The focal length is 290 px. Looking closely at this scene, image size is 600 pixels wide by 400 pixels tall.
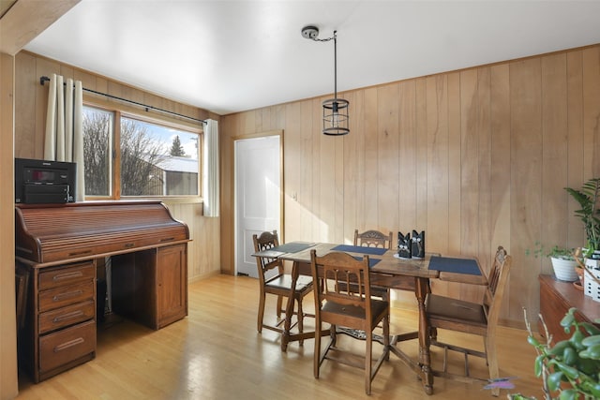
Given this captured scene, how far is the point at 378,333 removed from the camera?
9.12ft

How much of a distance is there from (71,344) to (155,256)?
866mm

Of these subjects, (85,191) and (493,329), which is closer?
(493,329)

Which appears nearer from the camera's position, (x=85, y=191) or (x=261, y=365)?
(x=261, y=365)

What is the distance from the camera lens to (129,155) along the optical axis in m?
3.53

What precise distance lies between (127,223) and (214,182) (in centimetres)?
180

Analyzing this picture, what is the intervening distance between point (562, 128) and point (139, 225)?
4065mm

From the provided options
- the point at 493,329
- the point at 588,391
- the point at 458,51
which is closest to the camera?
the point at 588,391

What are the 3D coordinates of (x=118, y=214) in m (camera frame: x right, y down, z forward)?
(-1.70, 0.13, 2.69)

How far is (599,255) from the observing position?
6.86 feet

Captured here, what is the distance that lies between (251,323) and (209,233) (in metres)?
2.04

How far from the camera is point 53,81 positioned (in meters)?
2.63

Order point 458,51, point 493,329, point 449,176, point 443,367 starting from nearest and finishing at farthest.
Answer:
point 493,329 < point 443,367 < point 458,51 < point 449,176

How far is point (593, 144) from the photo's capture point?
255 cm

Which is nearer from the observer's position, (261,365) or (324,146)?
(261,365)

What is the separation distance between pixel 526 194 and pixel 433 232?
918 mm

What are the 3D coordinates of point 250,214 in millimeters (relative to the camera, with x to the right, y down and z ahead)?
(-775, 221, 4508)

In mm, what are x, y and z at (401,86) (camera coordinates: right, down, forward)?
(1175, -1310, 3307)

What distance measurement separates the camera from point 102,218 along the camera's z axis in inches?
100

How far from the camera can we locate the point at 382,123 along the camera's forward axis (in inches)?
135

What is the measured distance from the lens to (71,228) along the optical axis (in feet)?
7.50

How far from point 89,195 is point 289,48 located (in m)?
2.61

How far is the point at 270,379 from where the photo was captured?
6.64ft
